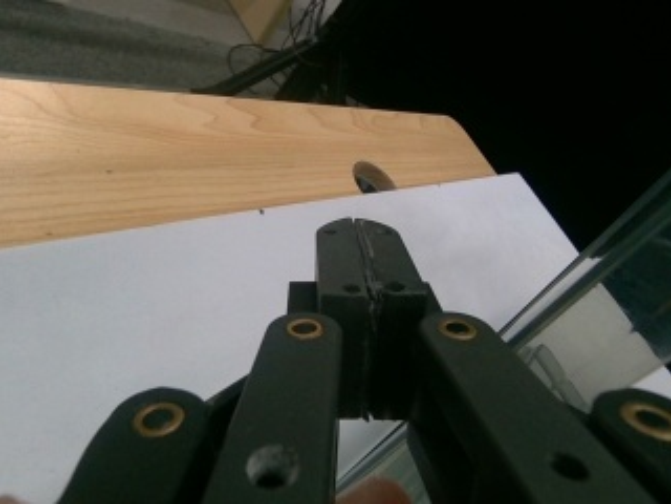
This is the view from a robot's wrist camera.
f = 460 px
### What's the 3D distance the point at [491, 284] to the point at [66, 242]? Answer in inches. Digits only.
11

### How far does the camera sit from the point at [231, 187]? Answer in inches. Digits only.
10

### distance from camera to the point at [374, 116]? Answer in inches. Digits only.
17

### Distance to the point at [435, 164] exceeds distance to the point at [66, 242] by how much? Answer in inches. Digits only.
12

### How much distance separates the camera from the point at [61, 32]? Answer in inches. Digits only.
46

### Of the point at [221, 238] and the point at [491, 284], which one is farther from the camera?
point at [491, 284]

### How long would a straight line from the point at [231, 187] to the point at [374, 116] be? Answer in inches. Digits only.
8

